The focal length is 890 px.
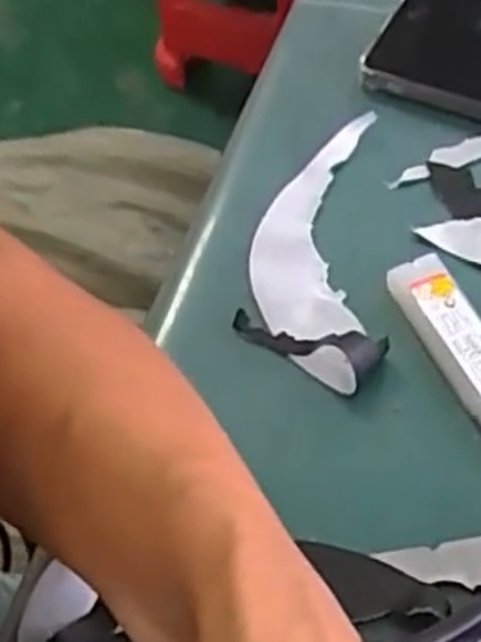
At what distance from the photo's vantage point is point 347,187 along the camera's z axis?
45.9 centimetres

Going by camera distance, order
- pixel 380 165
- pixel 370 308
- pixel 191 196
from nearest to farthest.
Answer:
pixel 370 308 < pixel 380 165 < pixel 191 196

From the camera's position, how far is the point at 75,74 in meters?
1.81

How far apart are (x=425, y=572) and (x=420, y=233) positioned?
17.4 centimetres

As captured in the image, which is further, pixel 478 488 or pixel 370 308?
pixel 370 308

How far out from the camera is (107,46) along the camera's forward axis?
1.75m

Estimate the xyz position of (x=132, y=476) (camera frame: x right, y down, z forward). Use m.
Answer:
(-0.029, 0.042, 0.243)

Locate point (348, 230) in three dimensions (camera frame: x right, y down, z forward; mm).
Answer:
(53, -43, 439)

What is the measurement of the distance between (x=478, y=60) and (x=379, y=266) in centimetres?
15.4

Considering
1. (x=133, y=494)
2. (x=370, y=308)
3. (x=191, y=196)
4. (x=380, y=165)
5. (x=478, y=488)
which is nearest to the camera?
(x=133, y=494)

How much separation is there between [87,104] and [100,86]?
0.170 feet

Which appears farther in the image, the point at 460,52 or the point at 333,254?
the point at 460,52

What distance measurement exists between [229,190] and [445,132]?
0.385 feet

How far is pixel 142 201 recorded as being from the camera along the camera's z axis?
1.04 meters

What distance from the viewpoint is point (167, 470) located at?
0.24 m

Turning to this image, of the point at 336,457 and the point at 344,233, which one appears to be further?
the point at 344,233

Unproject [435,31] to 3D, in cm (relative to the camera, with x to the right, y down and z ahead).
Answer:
(11.1, -16.1, 52.0)

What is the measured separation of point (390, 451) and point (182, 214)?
0.71m

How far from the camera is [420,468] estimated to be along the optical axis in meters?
0.36

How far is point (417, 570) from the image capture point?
32.3 centimetres

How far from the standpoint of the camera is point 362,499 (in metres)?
0.37

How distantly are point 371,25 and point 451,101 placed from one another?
0.08 metres

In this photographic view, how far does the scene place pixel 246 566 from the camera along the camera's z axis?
8.46 inches
